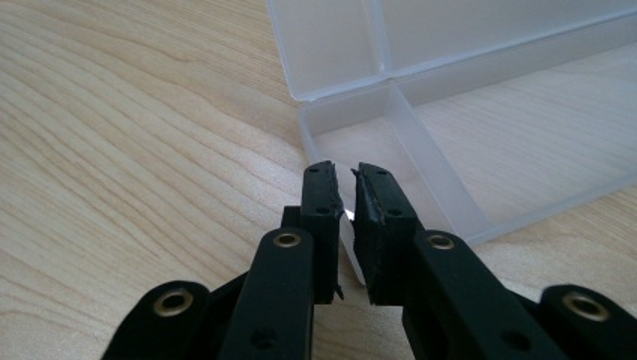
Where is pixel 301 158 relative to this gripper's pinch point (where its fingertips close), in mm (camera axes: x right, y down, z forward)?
(-16, -16, 28)

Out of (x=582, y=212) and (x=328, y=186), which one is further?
(x=582, y=212)

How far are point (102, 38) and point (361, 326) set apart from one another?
0.200 meters

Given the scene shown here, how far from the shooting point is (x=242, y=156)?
0.141 metres

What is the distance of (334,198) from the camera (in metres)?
0.083

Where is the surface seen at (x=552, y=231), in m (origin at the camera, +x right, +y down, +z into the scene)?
(0.089, 0.020, 0.123)

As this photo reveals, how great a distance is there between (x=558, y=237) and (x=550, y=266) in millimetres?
12

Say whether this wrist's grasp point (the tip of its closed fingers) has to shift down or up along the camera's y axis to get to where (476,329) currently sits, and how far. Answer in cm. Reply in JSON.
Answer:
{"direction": "down", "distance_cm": 1.6}

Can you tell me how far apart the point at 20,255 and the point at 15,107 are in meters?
0.081

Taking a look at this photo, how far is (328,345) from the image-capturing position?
0.346ft

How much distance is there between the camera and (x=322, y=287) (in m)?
0.081

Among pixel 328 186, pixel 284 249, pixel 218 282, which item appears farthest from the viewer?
pixel 218 282

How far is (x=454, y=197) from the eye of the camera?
129mm

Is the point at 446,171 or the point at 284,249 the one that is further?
the point at 446,171

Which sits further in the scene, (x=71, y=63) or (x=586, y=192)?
(x=71, y=63)

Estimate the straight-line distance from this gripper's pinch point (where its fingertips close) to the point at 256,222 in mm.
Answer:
37

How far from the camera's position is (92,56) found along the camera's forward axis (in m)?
0.174

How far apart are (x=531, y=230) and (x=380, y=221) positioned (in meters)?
0.082

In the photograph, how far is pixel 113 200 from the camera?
132 mm

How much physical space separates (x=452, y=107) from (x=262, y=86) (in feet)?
0.301

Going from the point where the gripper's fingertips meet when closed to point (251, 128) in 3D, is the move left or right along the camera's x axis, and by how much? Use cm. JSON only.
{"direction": "left", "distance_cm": 3.9}

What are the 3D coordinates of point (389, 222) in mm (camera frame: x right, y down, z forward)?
(16, 10, 74)

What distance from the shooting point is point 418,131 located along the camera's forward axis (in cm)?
13.7

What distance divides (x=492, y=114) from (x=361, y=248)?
0.104 meters

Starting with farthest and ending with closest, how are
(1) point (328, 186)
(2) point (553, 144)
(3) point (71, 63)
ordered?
1. (3) point (71, 63)
2. (2) point (553, 144)
3. (1) point (328, 186)

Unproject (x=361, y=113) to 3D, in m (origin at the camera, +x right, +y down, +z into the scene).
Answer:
(0.020, -0.030, 0.147)

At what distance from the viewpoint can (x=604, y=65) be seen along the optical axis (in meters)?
0.164
